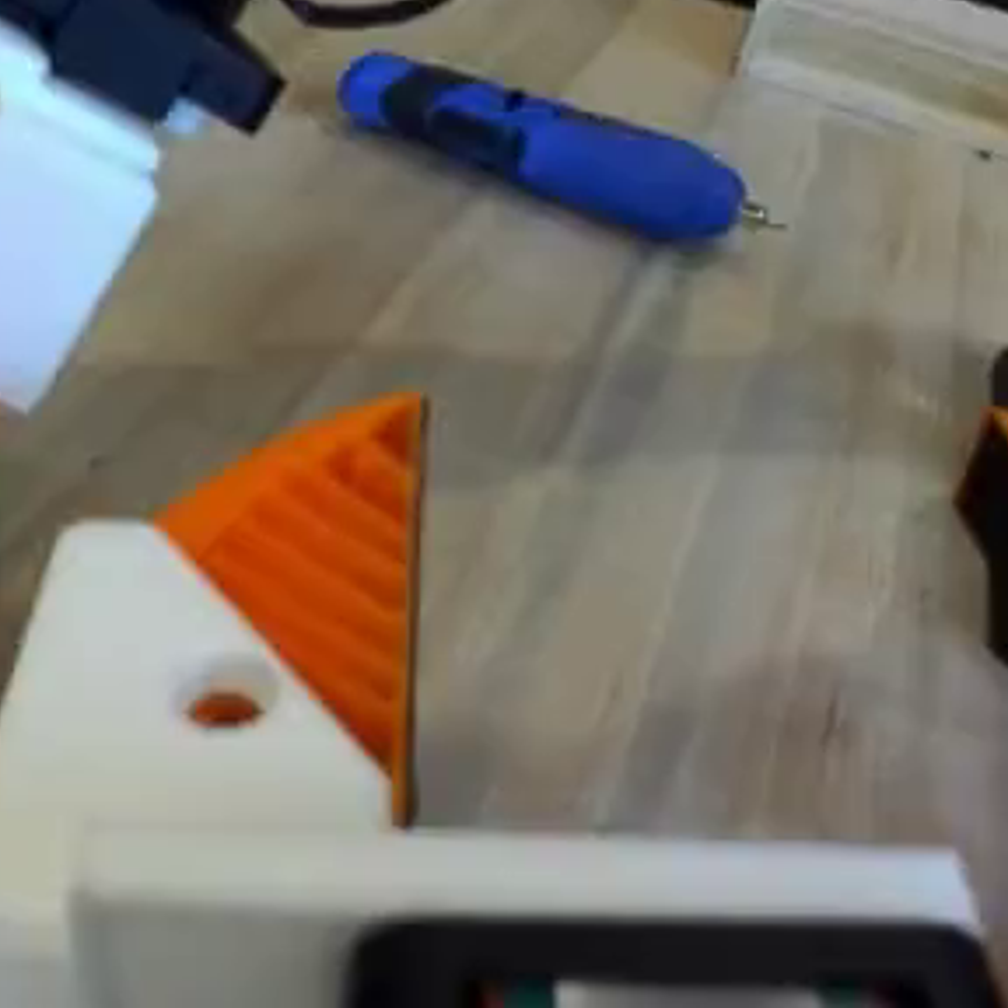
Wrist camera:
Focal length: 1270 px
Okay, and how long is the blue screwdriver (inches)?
About 8.9 inches.
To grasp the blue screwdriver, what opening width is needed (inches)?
Probably around 1.6 inches.
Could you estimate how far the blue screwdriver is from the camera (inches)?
Maybe 23.0 inches.
